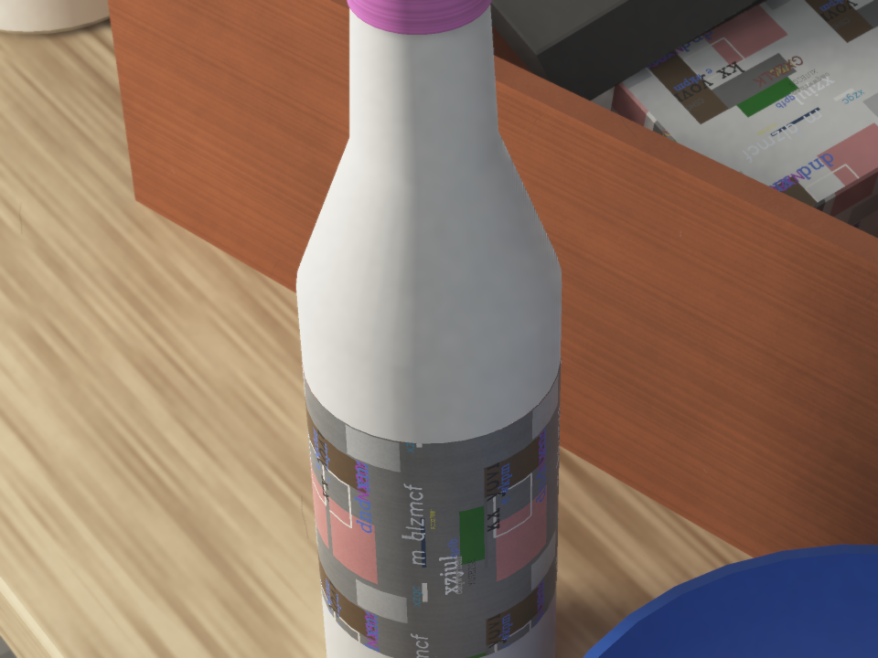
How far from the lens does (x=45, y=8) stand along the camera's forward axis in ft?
2.724

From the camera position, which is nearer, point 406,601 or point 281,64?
point 406,601

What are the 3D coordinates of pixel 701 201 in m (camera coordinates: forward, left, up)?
(0.577, -0.066, 0.032)

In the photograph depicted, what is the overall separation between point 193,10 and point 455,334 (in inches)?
8.95

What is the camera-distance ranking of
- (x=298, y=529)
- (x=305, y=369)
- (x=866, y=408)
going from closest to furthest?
(x=305, y=369) < (x=866, y=408) < (x=298, y=529)

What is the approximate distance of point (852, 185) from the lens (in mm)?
637

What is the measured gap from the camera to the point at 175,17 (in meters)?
0.694

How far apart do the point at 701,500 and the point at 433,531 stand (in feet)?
0.439

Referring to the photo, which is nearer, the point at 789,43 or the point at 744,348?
the point at 744,348

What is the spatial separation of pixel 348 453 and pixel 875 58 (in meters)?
0.227

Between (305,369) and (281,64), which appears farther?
(281,64)

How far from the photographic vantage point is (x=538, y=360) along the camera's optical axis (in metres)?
0.512

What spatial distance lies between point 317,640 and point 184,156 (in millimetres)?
184

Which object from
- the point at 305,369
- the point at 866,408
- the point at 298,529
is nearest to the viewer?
the point at 305,369

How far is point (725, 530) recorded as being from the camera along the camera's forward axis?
2.106 feet

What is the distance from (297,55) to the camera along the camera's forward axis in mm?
662

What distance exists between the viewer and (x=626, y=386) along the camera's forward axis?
2.093 ft

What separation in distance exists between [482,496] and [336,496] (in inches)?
1.42

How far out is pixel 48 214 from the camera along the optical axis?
76.2 cm

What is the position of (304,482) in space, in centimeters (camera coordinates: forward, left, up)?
(66.6, 3.9, -4.5)

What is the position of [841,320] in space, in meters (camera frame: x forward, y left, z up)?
(0.565, -0.099, 0.002)

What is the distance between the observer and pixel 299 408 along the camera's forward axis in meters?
0.689

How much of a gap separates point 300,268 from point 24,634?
175 millimetres
